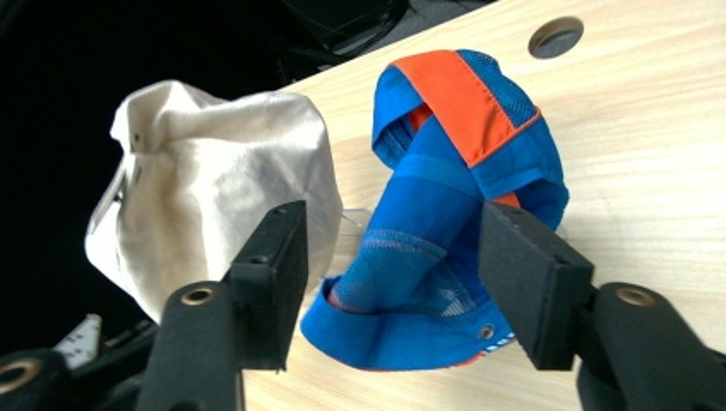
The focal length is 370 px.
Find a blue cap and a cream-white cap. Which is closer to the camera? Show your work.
Blue cap: at (444, 223), depth ≈ 18.7 cm
Cream-white cap: at (214, 187), depth ≈ 23.7 cm
Compare the depths: 18.7 < 23.7
Answer: blue cap
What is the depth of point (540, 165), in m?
0.190
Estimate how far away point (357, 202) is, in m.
0.444
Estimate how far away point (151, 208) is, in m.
0.240
